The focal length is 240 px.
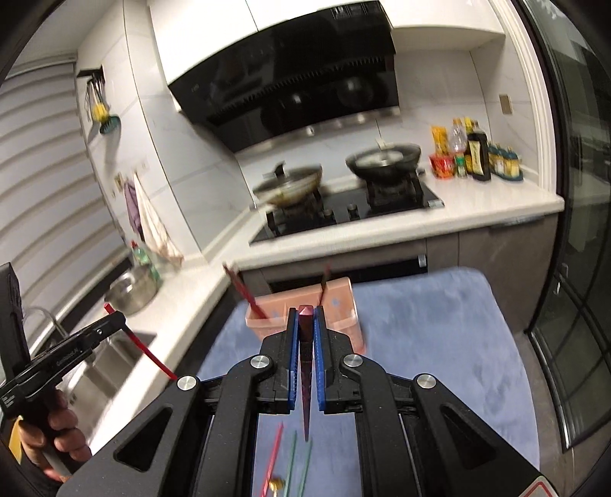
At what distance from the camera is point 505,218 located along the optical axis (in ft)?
1.882

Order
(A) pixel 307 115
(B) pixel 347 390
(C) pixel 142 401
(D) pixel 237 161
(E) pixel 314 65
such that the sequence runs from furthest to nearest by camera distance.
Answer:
(D) pixel 237 161 → (A) pixel 307 115 → (E) pixel 314 65 → (C) pixel 142 401 → (B) pixel 347 390

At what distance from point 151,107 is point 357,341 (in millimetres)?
1048

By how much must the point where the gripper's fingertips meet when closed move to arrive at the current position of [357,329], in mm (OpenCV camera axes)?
(86, 90, 266)

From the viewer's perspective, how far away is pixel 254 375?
6.8 cm

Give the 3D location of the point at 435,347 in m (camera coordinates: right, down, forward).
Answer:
(0.240, 0.169, 0.375)

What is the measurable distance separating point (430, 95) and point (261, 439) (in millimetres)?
1446

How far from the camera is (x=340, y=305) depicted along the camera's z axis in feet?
1.401

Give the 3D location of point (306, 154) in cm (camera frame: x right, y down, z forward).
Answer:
(-0.4, -54.4, 117.7)

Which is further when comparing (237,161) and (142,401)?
(237,161)

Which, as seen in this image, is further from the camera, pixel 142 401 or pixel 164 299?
pixel 164 299

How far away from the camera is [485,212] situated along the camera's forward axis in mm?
592

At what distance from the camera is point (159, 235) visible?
2.671 feet

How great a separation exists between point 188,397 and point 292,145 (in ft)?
4.190

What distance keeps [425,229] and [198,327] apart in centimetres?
74.9

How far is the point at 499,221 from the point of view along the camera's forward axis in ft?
1.931

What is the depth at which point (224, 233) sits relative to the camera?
1044mm

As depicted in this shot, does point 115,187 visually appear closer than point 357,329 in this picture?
No

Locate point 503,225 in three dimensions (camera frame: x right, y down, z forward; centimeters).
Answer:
(67.6, -10.8, 60.0)

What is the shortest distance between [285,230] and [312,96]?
619mm

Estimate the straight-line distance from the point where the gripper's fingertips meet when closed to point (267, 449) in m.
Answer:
0.346

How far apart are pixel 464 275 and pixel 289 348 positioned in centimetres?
56.6

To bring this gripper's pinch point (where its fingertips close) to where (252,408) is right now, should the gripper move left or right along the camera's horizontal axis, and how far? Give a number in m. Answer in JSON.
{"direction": "left", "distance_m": 0.017}

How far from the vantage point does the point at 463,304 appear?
0.427 meters

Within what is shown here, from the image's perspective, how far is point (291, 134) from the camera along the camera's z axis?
1066mm

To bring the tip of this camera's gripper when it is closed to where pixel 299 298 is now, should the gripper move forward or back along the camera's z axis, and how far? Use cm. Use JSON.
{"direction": "forward", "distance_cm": 29.7}

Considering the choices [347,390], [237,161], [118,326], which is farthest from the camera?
[237,161]
